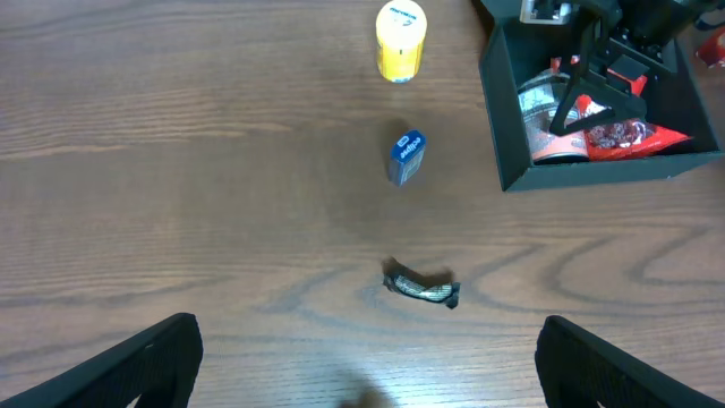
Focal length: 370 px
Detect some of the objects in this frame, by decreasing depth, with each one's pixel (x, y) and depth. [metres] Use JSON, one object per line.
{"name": "dark green box", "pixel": [515, 52], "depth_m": 0.470}
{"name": "yellow bottle", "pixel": [401, 25], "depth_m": 0.404}
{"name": "red snack bag", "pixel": [631, 138], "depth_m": 0.402}
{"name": "black wrapped candy", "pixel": [441, 288], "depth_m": 0.384}
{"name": "small blue box", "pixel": [407, 154], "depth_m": 0.377}

